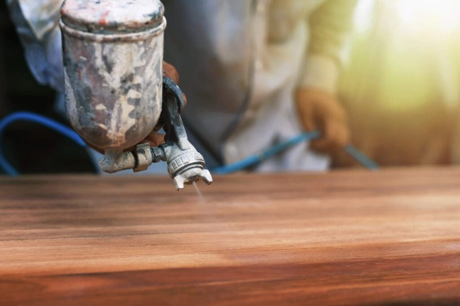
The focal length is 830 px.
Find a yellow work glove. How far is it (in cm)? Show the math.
Location: (323, 119)
Edges: (304, 87), (340, 149)
Span in the image = √((340 - 304)² + (149 - 87)²) = 72 px
Real span ≈ 10.6 cm
Depth = focal length · real span / span in the image = 830 · 10.6 / 72 = 122.2 cm
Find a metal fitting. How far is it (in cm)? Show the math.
Location: (142, 157)
Edges: (140, 170), (145, 143)
Span in the image = √((145 - 140)² + (170 - 143)²) = 27 px
Real span ≈ 2.6 cm
Depth = focal length · real span / span in the image = 830 · 2.6 / 27 = 79.9 cm
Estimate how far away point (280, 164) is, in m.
1.234
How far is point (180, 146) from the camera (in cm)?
78.6
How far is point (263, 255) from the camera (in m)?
0.834
